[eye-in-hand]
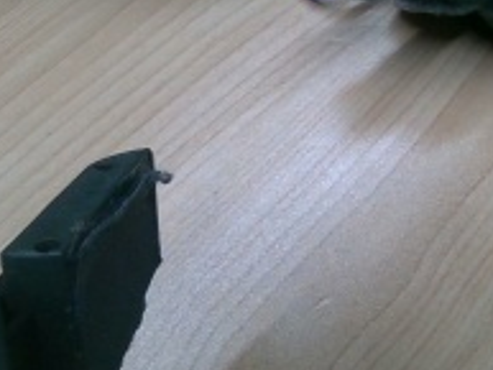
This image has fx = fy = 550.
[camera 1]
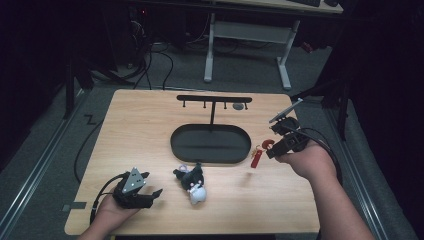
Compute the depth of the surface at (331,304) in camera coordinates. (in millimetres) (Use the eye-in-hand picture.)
The z-distance from the camera to the surface at (331,304) is 130 mm.

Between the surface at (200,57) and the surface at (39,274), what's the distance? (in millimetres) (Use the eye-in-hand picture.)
The straight-line distance between the surface at (200,57) and the surface at (39,274) is 119 mm.

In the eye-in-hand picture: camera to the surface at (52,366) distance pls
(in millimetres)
Relative to the camera, the surface at (52,366) sits at a depth of 75 mm.

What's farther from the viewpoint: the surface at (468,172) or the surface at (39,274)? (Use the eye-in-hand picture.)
Depth comparison of the surface at (468,172) and the surface at (39,274): the farther is the surface at (468,172).

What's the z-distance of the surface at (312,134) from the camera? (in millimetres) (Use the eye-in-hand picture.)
The z-distance from the camera to the surface at (312,134) is 156 mm.

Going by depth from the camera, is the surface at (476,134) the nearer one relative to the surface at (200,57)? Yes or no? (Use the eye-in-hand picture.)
Yes.

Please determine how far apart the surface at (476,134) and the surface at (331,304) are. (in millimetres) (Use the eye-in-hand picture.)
A straight line from the surface at (476,134) to the surface at (331,304) would be 63 mm long.

